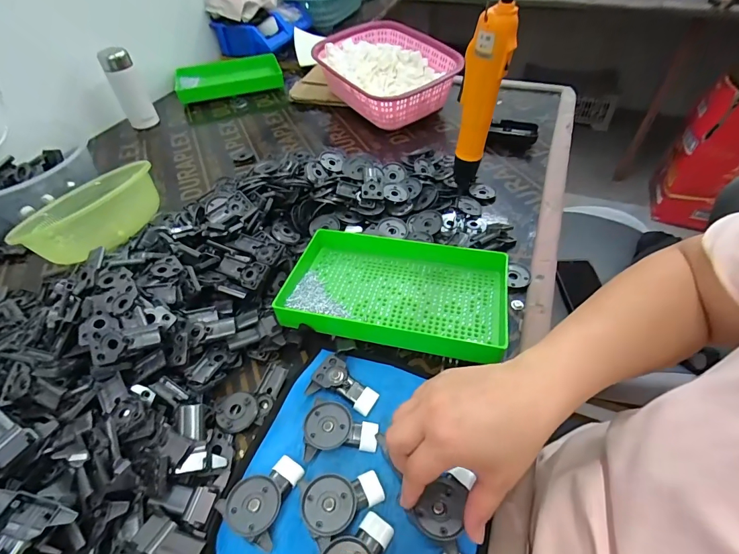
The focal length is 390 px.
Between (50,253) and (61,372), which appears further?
(50,253)

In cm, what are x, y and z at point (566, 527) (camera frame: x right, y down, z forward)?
(14.2, 18.0, 27.9)

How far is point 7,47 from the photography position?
1186 mm

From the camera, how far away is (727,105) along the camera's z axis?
4.250 ft

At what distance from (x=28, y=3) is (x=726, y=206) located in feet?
6.029

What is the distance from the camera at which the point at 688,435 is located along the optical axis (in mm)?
215

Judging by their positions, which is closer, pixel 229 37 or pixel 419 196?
pixel 419 196

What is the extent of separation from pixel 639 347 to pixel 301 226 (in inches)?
16.49

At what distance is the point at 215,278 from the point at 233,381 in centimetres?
11.9

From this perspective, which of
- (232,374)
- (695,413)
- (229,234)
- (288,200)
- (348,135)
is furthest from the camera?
(348,135)

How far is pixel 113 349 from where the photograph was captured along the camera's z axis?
359mm

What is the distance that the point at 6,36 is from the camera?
3.884ft

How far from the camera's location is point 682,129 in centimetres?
145.7

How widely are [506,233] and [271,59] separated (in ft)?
2.536

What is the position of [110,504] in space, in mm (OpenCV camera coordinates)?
(-206, 181, 309)

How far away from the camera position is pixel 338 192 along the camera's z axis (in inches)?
22.27

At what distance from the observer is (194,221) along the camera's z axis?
0.547 metres

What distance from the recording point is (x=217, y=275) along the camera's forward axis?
45.0cm

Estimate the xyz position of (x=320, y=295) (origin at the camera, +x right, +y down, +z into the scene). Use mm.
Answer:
(-58, 21, 456)

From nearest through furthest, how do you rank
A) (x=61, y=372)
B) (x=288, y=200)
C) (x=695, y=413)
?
(x=695, y=413) → (x=61, y=372) → (x=288, y=200)

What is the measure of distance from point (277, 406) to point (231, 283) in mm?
153

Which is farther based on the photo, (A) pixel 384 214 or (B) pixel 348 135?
(B) pixel 348 135

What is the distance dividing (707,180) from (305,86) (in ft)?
4.651
